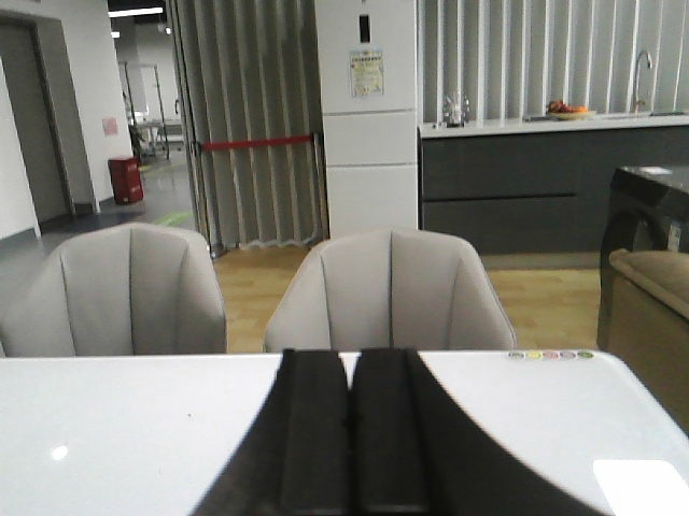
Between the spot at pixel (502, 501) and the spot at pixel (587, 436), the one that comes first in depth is the spot at pixel (502, 501).
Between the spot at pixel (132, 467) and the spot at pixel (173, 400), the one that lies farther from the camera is the spot at pixel (173, 400).
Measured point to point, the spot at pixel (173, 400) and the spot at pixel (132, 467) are 5.9 inches apart.
